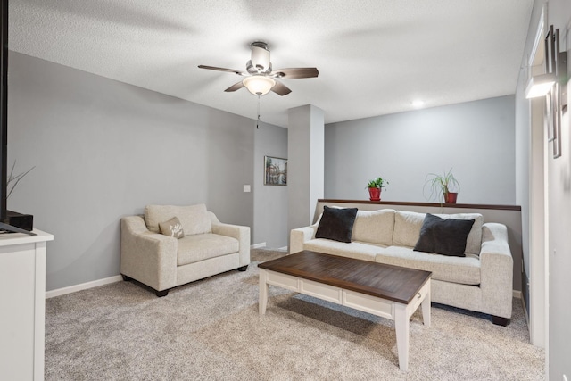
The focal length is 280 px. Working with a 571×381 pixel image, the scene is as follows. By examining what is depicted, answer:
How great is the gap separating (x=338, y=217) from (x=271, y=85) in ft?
6.27

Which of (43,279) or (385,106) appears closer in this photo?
(43,279)

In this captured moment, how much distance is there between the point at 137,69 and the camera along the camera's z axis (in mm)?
3084

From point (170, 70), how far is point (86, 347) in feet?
8.84

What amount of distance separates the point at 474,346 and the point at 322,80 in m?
2.96

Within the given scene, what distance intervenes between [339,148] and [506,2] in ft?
11.8

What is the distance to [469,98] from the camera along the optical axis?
13.1ft

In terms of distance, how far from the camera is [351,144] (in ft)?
17.5

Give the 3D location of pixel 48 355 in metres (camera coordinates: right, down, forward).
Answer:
(-1.58, 1.10, 1.87)

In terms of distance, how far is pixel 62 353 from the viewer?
6.23 feet

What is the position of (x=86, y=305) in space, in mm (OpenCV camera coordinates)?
(-1893, 1097, 2682)

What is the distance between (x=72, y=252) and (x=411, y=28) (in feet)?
13.0

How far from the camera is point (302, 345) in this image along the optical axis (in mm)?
2006

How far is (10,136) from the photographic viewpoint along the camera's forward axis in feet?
8.77

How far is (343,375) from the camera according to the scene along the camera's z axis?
169 cm

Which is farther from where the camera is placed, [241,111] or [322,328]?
[241,111]

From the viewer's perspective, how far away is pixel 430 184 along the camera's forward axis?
4.54m

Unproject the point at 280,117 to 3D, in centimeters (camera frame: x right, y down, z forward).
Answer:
(-9, -132, 506)

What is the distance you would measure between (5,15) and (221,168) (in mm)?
3618

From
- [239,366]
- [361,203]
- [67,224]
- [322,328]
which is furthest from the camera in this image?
[361,203]

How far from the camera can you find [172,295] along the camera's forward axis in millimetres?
2932

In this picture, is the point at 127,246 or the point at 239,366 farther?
the point at 127,246

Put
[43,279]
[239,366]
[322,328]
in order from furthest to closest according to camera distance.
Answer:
[322,328]
[239,366]
[43,279]
